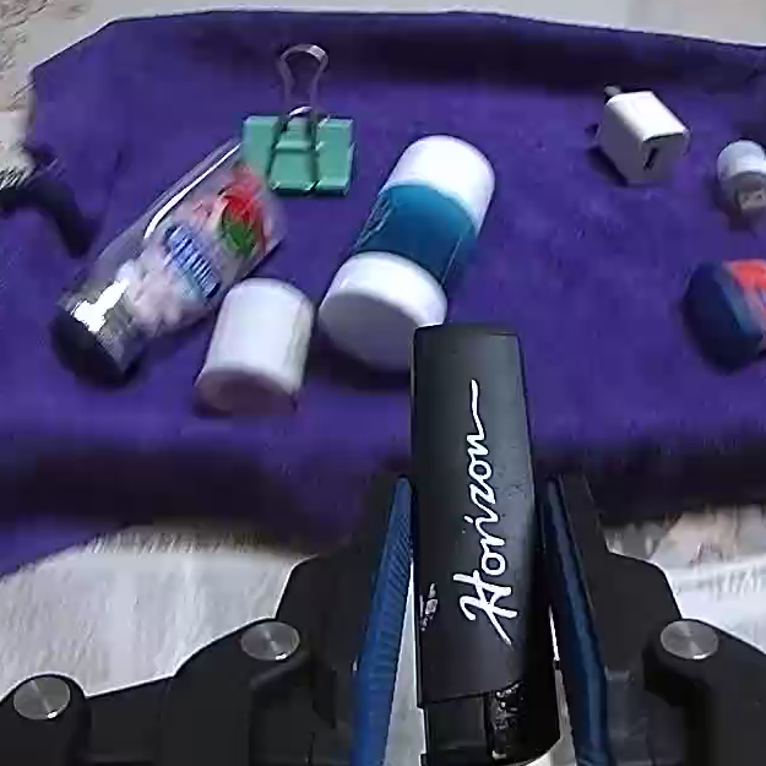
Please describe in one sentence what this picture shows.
A gripper with blue-lined jaws holds a black object marked "Horizon" in front of a purple cloth bearing a green binder clip, a clear container with a dark cap, a white and blue bottle, a white cylinder, a white charger and other small items.
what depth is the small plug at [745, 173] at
29.1 centimetres
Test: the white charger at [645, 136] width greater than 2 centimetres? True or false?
true
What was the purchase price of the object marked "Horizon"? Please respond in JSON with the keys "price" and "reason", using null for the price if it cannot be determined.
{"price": null, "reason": "The purchase price cannot be determined from the photo."}
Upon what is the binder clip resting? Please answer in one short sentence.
The binder clip is resting on a purple cloth.
